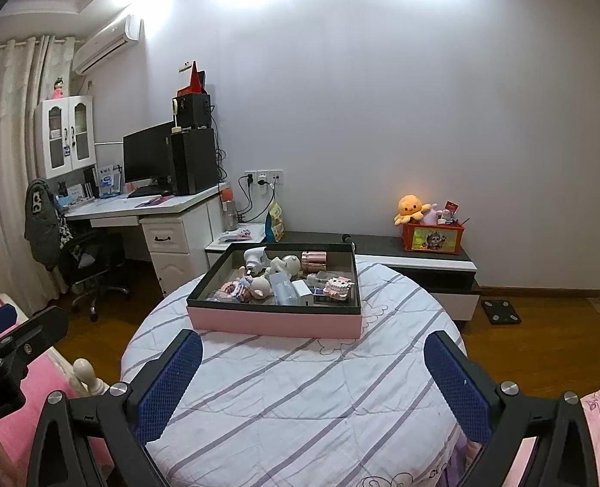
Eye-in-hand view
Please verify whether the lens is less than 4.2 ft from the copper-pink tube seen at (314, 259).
Yes.
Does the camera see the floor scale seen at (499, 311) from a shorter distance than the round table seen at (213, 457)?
No.
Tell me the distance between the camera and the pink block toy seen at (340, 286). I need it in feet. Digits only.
1.4
